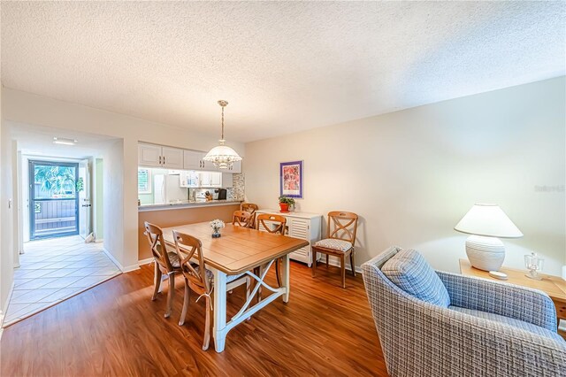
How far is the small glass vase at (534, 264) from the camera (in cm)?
169.6
